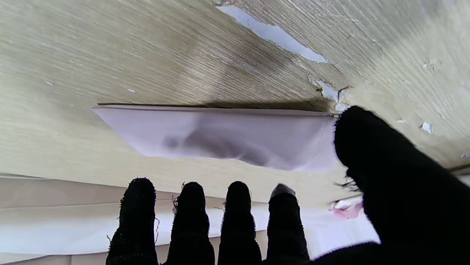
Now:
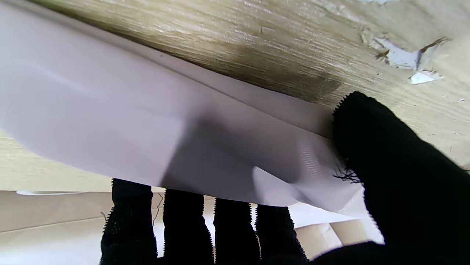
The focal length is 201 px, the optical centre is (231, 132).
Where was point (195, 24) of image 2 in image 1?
[220, 54]
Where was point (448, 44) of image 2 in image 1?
[352, 89]
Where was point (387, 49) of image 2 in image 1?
[321, 87]
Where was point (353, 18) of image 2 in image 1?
[304, 67]
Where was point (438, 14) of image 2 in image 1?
[345, 73]
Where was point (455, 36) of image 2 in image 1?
[355, 86]
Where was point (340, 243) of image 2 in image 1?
hidden
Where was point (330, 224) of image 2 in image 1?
hidden
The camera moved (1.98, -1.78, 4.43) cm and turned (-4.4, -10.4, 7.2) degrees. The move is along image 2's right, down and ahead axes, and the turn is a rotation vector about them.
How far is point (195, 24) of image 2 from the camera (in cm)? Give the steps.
In image 1: (220, 54)
Lens distortion: small
Without the rotation = (220, 54) rotated by (4.4, 10.4, -7.2) degrees = (246, 35)
Shift in x = 246 − 195 = 51 px
Pixels from centre = 246 − 231 = 15 px
Depth = (focal length × move right − pixels from centre × move ahead) ÷ shift = (201 × 1.98 − 15 × 4.43) ÷ 51 = (397.98 − 66.45) ÷ 51 = 331.53 ÷ 51 = 6.5 cm
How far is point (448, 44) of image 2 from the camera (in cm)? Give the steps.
In image 1: (352, 89)
Lens distortion: too large to triangulate
Estimated depth ≈ 7.6 cm
